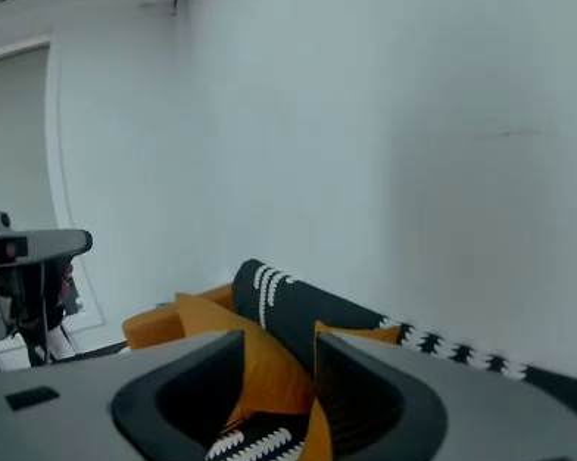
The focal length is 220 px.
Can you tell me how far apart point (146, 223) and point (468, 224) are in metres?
1.578

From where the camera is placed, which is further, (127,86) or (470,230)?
(127,86)

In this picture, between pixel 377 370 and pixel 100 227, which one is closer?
pixel 377 370

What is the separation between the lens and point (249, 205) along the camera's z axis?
0.915 metres

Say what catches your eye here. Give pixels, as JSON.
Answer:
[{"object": "small cushion", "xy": [351, 333]}]

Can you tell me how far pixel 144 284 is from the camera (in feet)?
4.332

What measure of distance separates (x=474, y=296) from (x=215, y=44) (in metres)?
1.406

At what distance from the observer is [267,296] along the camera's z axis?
0.809 metres

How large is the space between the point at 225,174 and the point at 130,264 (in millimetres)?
911

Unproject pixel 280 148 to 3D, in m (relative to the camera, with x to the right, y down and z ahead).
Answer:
(-0.024, -0.253, 0.658)

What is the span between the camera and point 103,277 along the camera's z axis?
1.167 m

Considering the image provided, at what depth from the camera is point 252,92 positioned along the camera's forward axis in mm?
724

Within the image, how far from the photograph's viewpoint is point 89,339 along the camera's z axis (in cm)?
110.2

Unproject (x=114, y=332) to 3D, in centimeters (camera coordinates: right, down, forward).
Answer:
(-118.9, 70.7, 120.9)

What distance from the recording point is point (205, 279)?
1555mm

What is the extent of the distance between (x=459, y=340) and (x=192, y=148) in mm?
1687

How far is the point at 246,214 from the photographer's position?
95.8 centimetres

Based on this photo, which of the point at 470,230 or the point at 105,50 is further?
the point at 105,50
